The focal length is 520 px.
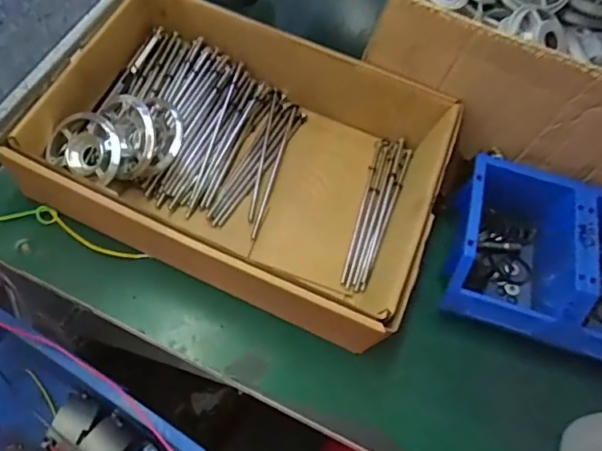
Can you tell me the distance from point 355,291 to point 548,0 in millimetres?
343

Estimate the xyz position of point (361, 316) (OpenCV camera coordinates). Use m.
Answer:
(0.045, 0.072, 0.426)

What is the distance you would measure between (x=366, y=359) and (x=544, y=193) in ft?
0.79

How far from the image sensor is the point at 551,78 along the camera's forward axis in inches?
19.36

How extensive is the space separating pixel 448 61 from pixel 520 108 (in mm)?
87

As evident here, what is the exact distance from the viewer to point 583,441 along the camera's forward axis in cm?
45.9

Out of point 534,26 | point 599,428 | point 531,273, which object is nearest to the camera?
point 599,428

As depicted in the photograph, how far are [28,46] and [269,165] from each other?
1.141ft

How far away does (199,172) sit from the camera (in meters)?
0.52

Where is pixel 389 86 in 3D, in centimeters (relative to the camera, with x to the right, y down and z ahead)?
(9.1, -14.8, 56.0)

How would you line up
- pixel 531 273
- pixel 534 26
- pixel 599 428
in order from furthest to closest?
pixel 531 273
pixel 534 26
pixel 599 428

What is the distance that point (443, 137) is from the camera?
51.4cm

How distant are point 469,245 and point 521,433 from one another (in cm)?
19.1

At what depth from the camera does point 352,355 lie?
1.655 ft

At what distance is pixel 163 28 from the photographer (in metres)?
0.57

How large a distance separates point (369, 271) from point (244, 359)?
14.7cm

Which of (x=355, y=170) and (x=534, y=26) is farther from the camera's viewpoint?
(x=355, y=170)

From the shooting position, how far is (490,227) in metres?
0.59

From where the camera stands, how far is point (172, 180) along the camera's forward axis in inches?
20.27

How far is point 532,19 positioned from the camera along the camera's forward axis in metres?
0.52

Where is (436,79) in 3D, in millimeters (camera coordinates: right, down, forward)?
(134, -149, 545)

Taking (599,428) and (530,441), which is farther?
(530,441)

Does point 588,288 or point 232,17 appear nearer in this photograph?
point 588,288
